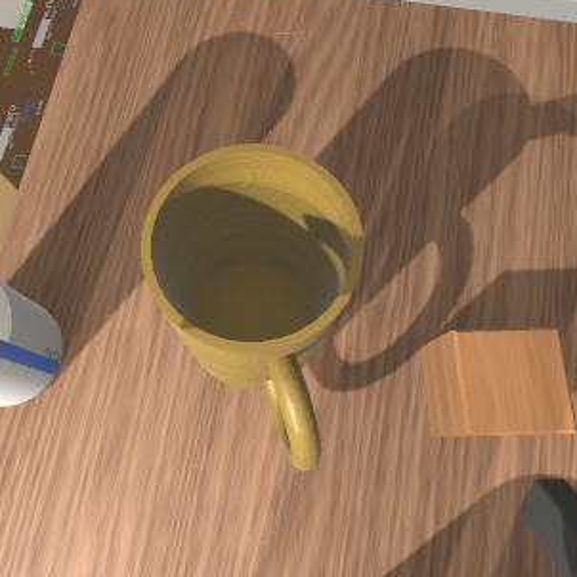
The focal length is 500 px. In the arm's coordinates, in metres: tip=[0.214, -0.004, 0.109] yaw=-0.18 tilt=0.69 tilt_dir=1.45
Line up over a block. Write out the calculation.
Block: pixel (497, 383)
Where the gripper would land if lowered vertically: (244, 462)
Error right in the image ≈ 0.100 m
Error up in the image ≈ 0.031 m
Image right, in the arm's axes = (cos(yaw), sin(yaw)) = (cos(-0.18), sin(-0.18)) = (0.984, -0.179)
Image up, in the arm's axes = (-sin(yaw), cos(yaw)) = (0.179, 0.984)
Move = error right · image right + error up · image up = 0.100 · (0.984, -0.179) + 0.031 · (0.179, 0.984) = (0.104, 0.013) m
New position = tip + move = (0.214, -0.004) + (0.104, 0.013) = (0.318, 0.009) m
Distance to move = √(0.104² + 0.013²) = 0.105 m
Lined up before moving (within 0.02 m)? 0.105 ≥ 0.02, so no
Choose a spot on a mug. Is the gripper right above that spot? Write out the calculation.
Mug: pixel (255, 272)
Where the gripper would land if lowered vertically: (244, 462)
Error right in the image ≈ 0.007 m
Error up in the image ≈ 0.092 m
Image right, in the arm's axes = (cos(yaw), sin(yaw)) = (cos(-0.18), sin(-0.18)) = (0.984, -0.179)
Image up, in the arm's axes = (-sin(yaw), cos(yaw)) = (0.179, 0.984)
Move = error right · image right + error up · image up = 0.007 · (0.984, -0.179) + 0.092 · (0.179, 0.984) = (0.023, 0.089) m
New position = tip + move = (0.214, -0.004) + (0.023, 0.089) = (0.237, 0.085) m
Distance to move = √(0.023² + 0.089²) = 0.092 m
Lined up (within 0.02 m)? 0.092 ≥ 0.02, so no
